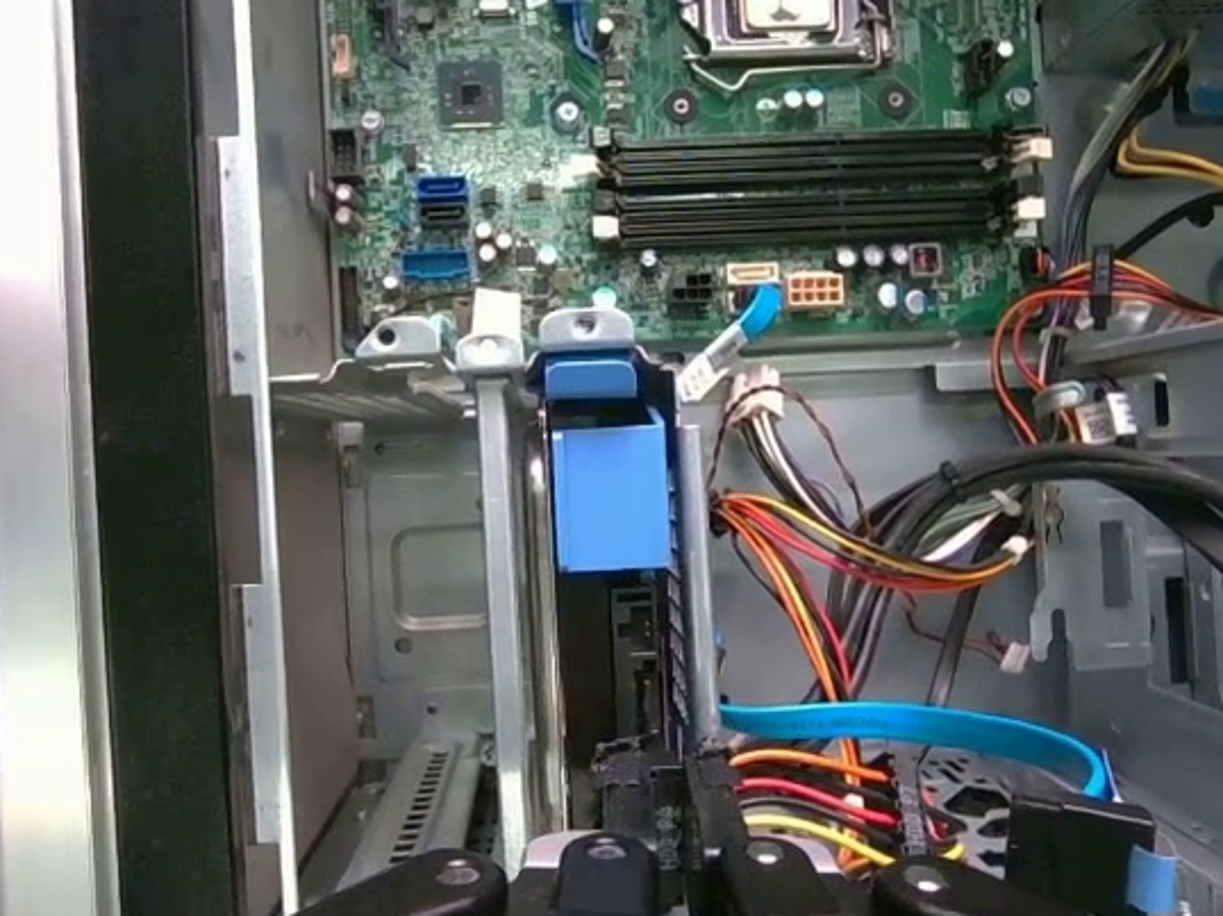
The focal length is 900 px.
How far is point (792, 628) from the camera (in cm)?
32.4
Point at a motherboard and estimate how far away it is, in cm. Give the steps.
Position in the image: (653, 107)
Edge pixels: (328, 118), (1033, 118)
Apparent span = 1033 - 328 = 705 px
Real span ≈ 24.8 cm
Depth = focal length * real span / apparent span = 900 * 24.8 / 705 = 31.7 cm
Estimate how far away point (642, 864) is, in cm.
11.0
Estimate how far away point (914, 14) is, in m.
0.316
